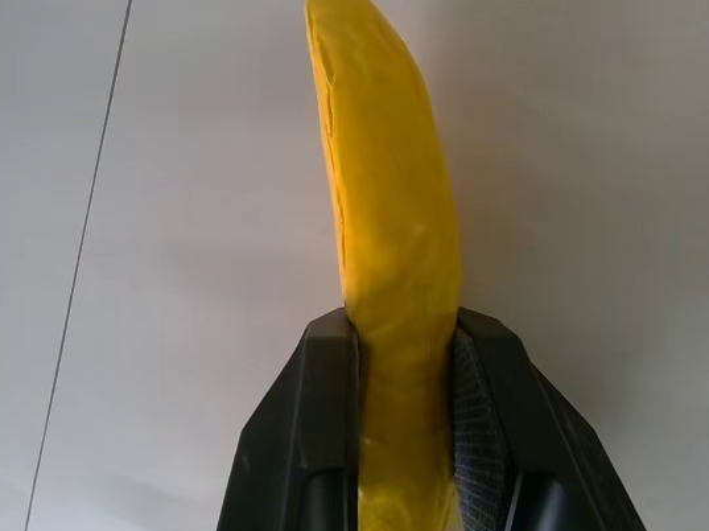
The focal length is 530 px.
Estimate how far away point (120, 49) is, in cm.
16.3
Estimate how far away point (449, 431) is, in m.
0.085
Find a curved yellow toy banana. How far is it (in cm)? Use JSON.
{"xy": [391, 231], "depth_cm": 7.8}
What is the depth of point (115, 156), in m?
0.161
